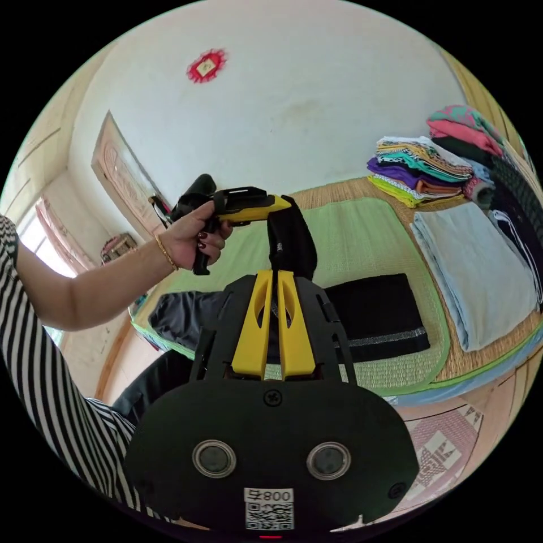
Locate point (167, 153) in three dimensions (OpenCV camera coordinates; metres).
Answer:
(-0.774, -0.914, 0.794)

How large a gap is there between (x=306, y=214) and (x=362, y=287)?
1.493ft

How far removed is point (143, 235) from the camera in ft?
5.23

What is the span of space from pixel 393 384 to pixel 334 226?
19.75 inches

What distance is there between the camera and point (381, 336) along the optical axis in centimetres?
24.2

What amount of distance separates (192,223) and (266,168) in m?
0.85

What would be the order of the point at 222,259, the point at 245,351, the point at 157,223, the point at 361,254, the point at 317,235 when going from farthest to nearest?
1. the point at 157,223
2. the point at 222,259
3. the point at 317,235
4. the point at 361,254
5. the point at 245,351

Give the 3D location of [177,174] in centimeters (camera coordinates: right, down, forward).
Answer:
(-73.1, -78.5, 93.3)

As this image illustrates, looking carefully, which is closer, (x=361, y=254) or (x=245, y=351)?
(x=245, y=351)

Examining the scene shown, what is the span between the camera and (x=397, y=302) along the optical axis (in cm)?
26.5

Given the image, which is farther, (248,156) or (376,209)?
(248,156)

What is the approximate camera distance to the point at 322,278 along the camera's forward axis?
0.41 m

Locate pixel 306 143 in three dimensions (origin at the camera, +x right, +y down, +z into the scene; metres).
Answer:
(0.180, -0.703, 0.652)

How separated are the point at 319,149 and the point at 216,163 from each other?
0.64 meters

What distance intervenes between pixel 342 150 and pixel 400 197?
410 mm

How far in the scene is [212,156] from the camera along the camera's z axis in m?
0.81

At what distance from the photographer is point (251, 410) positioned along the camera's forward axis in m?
0.04

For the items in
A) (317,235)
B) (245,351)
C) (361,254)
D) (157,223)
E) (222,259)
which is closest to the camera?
(245,351)

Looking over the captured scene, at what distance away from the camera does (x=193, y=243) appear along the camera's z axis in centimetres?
21.4

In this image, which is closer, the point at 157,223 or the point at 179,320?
the point at 179,320

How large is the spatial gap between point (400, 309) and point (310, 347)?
304mm

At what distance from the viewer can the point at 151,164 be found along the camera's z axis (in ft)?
2.84

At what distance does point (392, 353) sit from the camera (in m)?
0.21
